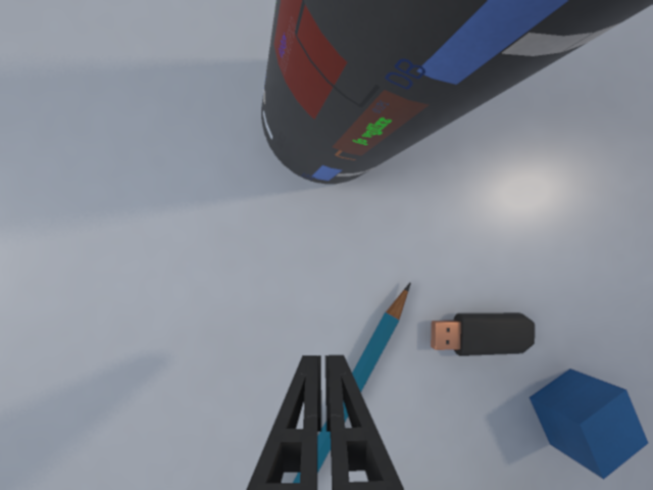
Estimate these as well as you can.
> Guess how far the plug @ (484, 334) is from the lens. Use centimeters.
15.9 cm
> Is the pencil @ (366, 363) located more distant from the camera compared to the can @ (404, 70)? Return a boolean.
true
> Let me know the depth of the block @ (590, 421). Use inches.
5.9 in
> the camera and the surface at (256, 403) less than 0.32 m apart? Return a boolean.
true
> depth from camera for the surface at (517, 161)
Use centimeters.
17.3 cm
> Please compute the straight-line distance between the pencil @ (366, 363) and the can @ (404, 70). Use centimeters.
11.9 cm
